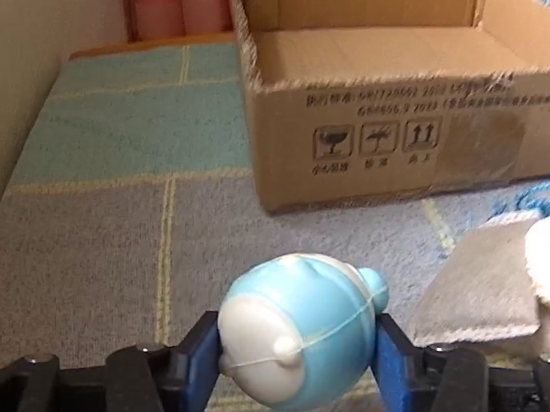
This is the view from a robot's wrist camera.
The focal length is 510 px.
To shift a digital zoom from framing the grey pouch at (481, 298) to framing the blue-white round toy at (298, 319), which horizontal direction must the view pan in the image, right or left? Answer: left
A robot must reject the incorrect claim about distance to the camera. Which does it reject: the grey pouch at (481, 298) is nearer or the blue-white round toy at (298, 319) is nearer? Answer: the grey pouch is nearer
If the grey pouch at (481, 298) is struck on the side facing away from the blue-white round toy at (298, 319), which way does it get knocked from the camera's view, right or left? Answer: left
